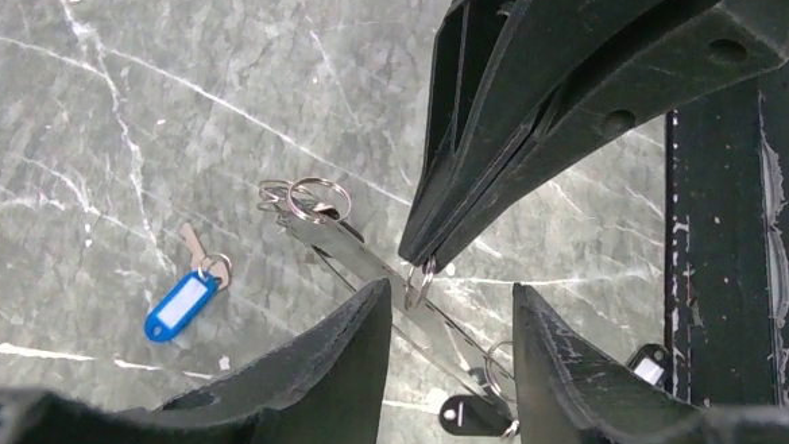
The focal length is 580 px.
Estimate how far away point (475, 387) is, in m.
0.334
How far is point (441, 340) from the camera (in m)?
0.343
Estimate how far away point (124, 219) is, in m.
0.368
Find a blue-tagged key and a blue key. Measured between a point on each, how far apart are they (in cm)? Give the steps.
Blue-tagged key: pixel (208, 278), depth ≈ 35.0 cm
Blue key: pixel (167, 319), depth ≈ 33.9 cm
Gap in the image plane ≈ 3.0 cm
Depth gap = 35.0 - 33.9 = 1.1 cm
Total distance = sqrt(gap in the image plane^2 + depth gap^2) = sqrt(3.0^2 + 1.1^2) = 3.2 cm
